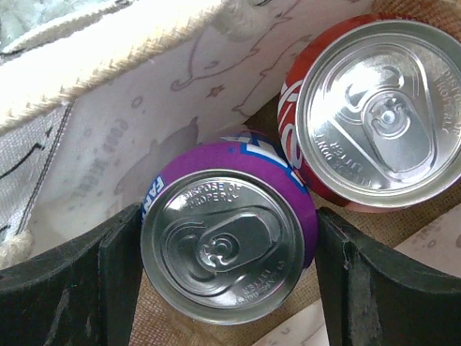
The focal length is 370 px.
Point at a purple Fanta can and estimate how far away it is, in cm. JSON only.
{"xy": [228, 243], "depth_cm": 11.4}
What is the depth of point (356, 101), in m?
0.106
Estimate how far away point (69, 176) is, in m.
0.111
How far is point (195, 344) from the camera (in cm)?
20.6
